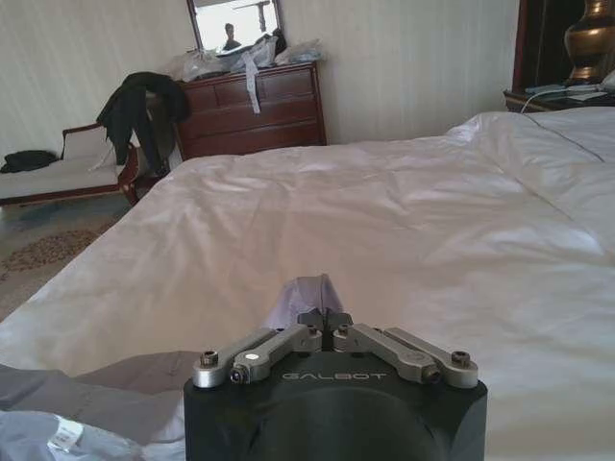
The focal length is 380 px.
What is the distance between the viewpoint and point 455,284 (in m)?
0.56

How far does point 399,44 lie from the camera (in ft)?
9.94

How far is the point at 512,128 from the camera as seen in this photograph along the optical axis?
1086 mm

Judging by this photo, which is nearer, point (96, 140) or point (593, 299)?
point (593, 299)

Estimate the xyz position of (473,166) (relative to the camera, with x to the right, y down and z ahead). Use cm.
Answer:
(47.6, -18.6, 104.3)

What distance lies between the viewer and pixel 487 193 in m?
0.85

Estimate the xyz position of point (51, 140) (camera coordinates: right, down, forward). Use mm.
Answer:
(-2358, -868, 3496)

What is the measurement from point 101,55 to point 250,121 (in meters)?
1.49

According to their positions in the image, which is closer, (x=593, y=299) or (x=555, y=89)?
(x=593, y=299)

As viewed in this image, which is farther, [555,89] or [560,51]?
[560,51]

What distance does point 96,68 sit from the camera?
321.0 cm

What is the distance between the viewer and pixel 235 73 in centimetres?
272.3

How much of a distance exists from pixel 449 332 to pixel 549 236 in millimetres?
301

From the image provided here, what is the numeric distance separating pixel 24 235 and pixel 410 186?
3.14 metres

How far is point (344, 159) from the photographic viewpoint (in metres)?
1.27

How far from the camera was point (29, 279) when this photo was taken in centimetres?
221.7

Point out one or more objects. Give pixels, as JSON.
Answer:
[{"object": "small fabric peak", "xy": [306, 290]}]

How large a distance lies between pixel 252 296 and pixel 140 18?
328.2 centimetres
